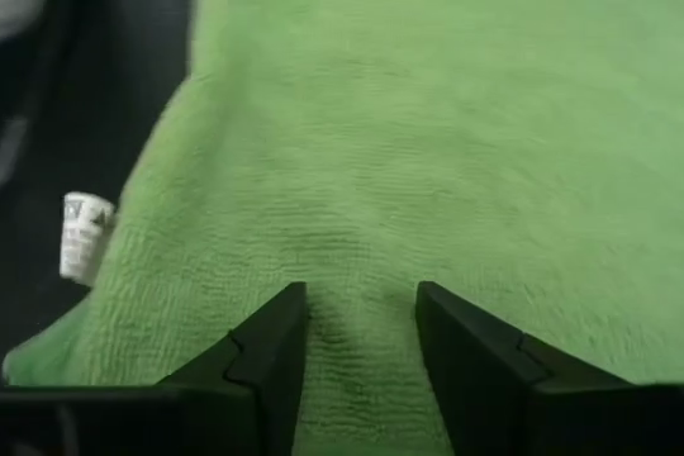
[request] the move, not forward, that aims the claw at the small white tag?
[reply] Left by 3.2 inches and up by 0.6 inches
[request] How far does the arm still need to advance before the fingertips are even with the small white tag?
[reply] Around 0.6 inches
